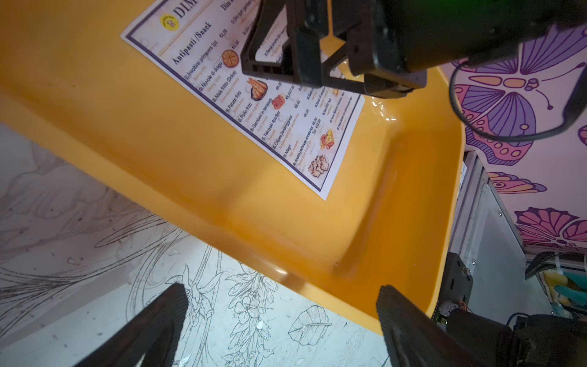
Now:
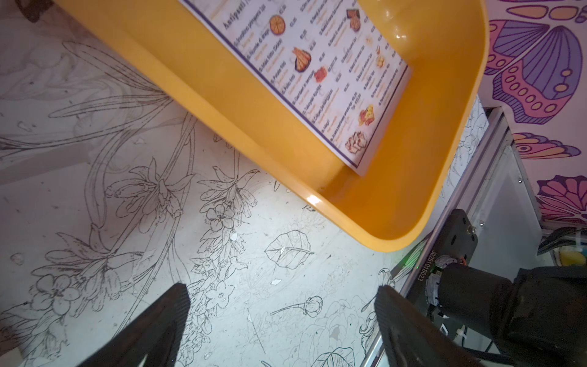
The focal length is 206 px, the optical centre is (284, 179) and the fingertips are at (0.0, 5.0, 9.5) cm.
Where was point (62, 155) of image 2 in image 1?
[106, 281]
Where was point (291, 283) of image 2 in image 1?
[313, 360]
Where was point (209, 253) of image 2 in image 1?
[238, 347]
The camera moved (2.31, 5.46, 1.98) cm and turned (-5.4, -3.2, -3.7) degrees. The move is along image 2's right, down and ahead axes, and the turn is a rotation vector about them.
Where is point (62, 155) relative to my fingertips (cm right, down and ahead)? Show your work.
Same point in image 1: (106, 281)
Lens distortion: small, but non-square pixels can throw off triangulation
Depth ≈ 12.3 cm
Right of the camera = (x − centre x) × depth ÷ focal length = (62 − 284) × 12.3 ÷ 206 = -13.3 cm
Down from the camera = (y − centre y) × depth ÷ focal length = (155 − 179) × 12.3 ÷ 206 = -1.4 cm
From the fingertips = (right, down, depth) − fingertips = (-13.3, -1.4, 12.3) − (0.0, 5.0, 9.5) = (-13.3, -6.4, 2.8) cm
Between the fingers? no
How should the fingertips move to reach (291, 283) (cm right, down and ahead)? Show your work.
Same point in image 1: (313, 360)
Lens distortion: small, but non-square pixels can throw off triangulation
Depth ≈ 18.7 cm
Right of the camera ≈ 0.7 cm
Down from the camera ≈ 8.9 cm
From the fingertips = (right, down, depth) − fingertips = (0.7, 8.9, 18.7) − (0.0, 5.0, 9.5) = (0.7, 3.9, 9.2) cm
Between the fingers? no
